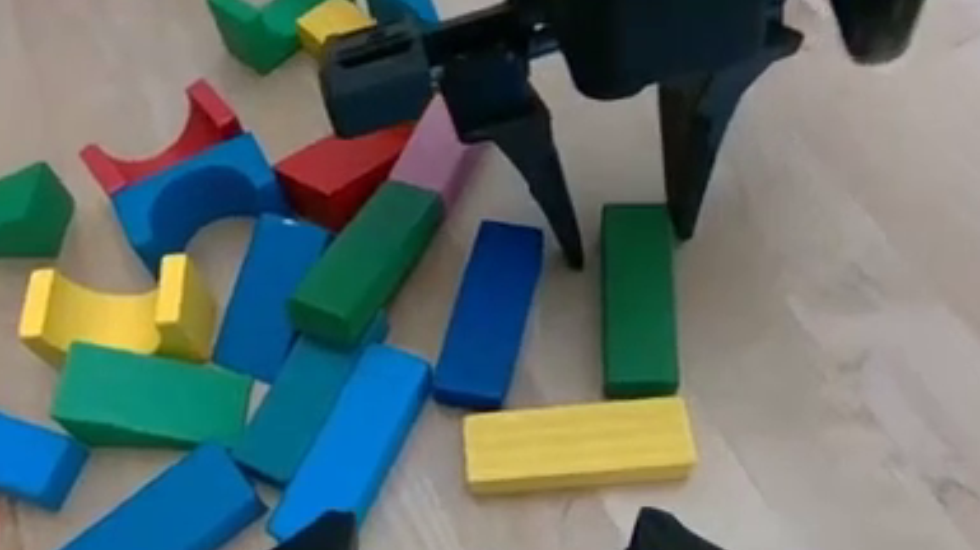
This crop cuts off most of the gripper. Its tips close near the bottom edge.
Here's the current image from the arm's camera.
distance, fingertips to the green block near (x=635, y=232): 21.3 cm
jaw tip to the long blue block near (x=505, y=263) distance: 20.3 cm
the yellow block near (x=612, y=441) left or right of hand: right
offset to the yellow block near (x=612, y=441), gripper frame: 4.9 cm to the right / 5.0 cm down / 14.6 cm forward
